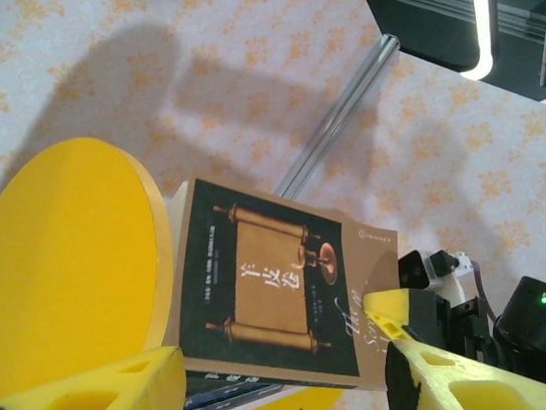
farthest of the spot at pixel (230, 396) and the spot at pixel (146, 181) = spot at pixel (230, 396)
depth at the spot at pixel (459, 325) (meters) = 0.325
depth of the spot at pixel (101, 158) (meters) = 0.249
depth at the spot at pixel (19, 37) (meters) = 0.423
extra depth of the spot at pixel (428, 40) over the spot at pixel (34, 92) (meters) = 2.668
